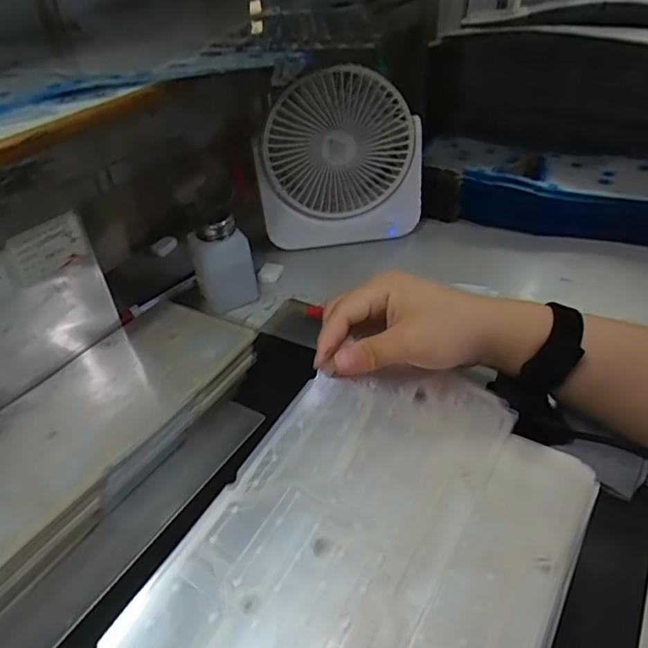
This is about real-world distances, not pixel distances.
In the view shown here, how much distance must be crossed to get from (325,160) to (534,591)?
46.4cm

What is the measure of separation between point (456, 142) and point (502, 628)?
2.199 ft

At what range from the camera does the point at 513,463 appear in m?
0.33

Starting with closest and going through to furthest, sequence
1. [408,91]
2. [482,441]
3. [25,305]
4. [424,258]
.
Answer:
[482,441], [25,305], [424,258], [408,91]

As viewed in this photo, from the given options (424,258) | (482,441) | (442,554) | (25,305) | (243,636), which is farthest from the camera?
(424,258)

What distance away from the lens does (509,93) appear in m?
0.66

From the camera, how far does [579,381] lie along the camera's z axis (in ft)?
1.16

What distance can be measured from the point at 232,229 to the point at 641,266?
469mm

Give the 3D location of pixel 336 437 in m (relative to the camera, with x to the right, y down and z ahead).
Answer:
(0.008, 0.073, 0.331)

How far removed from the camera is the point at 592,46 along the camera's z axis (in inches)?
25.14

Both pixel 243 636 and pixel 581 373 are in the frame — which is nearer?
pixel 243 636

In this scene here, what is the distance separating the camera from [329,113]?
55.2 cm

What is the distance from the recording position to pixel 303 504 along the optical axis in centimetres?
29.8

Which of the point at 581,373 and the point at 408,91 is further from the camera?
the point at 408,91

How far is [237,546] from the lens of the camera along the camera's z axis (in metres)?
0.28

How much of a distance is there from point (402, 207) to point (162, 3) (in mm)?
395

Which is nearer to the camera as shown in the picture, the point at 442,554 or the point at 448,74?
the point at 442,554

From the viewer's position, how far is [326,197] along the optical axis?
617 mm

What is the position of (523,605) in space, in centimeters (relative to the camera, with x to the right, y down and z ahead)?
(10.3, 14.5, 26.6)

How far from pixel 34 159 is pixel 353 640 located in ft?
0.98

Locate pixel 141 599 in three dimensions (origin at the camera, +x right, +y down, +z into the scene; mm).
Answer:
(-90, 135, 253)

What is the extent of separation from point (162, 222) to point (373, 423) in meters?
0.52

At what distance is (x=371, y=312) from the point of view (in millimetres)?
360
